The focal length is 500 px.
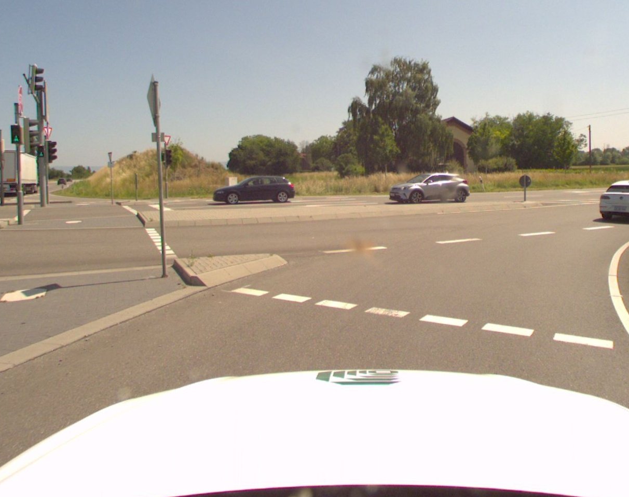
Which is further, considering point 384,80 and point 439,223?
point 384,80

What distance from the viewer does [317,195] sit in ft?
109

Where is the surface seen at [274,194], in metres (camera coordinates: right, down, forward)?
(-2.00, -2.82, 26.35)

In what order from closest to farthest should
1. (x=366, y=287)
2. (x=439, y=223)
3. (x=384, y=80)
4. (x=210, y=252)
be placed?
(x=366, y=287) → (x=210, y=252) → (x=439, y=223) → (x=384, y=80)

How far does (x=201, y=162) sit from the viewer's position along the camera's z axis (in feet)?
192

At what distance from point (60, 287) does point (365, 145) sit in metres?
58.4

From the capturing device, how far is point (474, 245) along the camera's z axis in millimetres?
11353

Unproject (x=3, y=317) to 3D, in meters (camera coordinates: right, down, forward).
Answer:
(-3.40, 0.71, 5.98)

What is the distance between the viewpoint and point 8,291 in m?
7.35

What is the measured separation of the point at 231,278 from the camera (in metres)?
7.87

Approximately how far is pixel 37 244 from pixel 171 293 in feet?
23.1

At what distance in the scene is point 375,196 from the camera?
30.9 metres

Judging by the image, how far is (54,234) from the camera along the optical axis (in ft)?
47.7

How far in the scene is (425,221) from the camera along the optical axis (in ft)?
54.9

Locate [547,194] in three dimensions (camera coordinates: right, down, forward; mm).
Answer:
(15006, -3424, 31084)

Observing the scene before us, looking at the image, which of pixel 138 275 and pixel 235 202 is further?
pixel 235 202

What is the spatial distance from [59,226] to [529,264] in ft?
46.4

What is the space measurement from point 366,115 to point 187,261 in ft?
192

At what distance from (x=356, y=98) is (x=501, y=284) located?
6026cm

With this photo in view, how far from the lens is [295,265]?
29.5 feet

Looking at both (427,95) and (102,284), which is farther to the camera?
(427,95)

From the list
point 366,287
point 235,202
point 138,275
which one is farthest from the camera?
point 235,202

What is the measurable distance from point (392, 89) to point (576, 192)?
36315 mm
